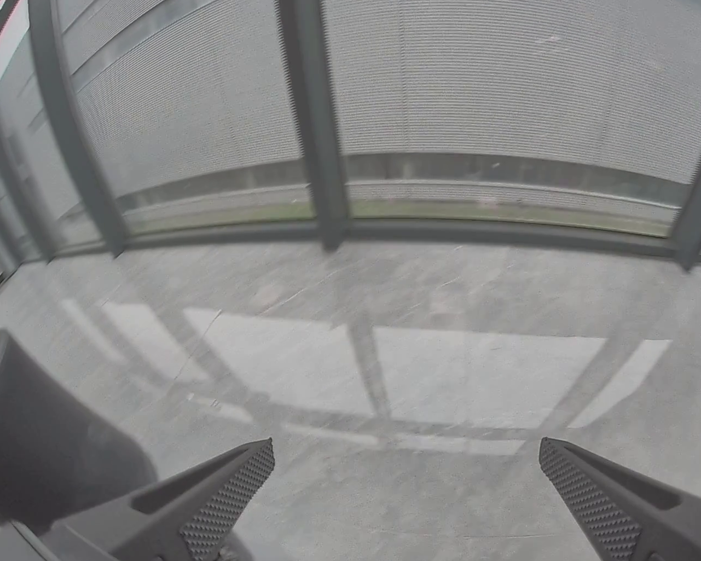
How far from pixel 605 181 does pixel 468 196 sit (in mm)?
529

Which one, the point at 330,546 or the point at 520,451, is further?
the point at 520,451

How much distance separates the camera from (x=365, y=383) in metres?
0.65

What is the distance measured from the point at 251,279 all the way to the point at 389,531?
91.7 centimetres

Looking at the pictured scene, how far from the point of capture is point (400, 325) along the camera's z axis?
0.76m

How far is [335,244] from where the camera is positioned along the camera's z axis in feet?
3.64

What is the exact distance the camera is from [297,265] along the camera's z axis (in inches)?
42.59

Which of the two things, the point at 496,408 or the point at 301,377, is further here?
the point at 301,377

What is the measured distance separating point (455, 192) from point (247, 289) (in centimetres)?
83.6

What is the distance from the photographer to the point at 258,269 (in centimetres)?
111.1

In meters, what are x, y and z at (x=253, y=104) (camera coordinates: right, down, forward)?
(-0.367, -0.631, 0.937)

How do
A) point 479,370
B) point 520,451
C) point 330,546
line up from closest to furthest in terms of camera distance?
1. point 330,546
2. point 520,451
3. point 479,370

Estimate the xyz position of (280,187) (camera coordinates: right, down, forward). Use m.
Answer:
(-0.295, -0.383, 1.157)

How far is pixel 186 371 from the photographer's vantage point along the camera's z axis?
776 mm

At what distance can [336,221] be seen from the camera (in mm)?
1085

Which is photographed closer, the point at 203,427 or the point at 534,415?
the point at 534,415

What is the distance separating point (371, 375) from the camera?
65.9 cm

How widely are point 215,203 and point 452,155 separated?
3.510ft

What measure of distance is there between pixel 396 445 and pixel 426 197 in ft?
2.79

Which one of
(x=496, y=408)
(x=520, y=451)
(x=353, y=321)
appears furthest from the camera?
(x=353, y=321)

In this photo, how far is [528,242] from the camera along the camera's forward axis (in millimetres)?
931

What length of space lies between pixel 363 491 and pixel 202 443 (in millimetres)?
407

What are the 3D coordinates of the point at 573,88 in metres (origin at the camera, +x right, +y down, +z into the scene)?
(0.652, -0.616, 0.613)
